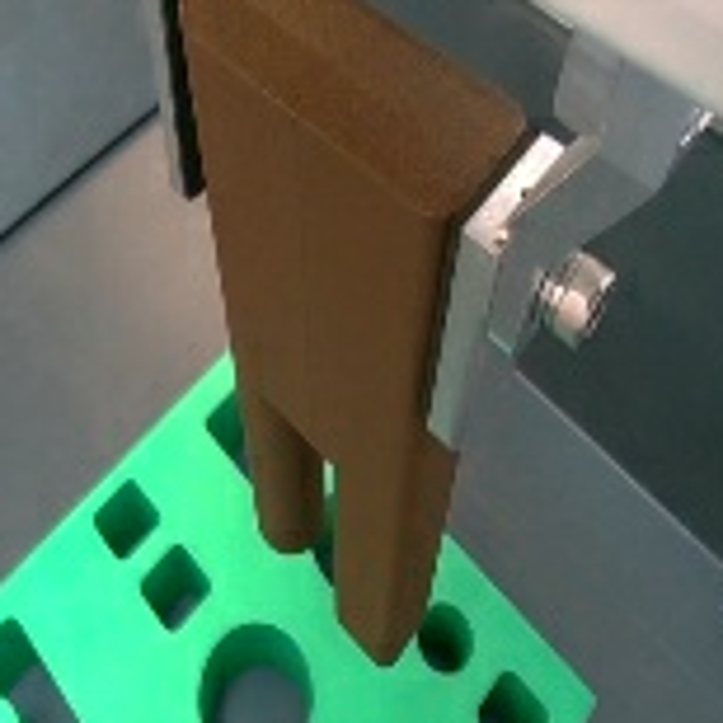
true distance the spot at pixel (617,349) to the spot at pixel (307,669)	212 mm.
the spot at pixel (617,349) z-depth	415 mm.
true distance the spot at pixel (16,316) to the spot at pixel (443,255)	432 mm.
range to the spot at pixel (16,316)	472 mm.
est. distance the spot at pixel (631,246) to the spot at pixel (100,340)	318 mm.
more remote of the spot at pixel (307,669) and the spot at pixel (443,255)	The spot at pixel (307,669).
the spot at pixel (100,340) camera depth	469 mm.
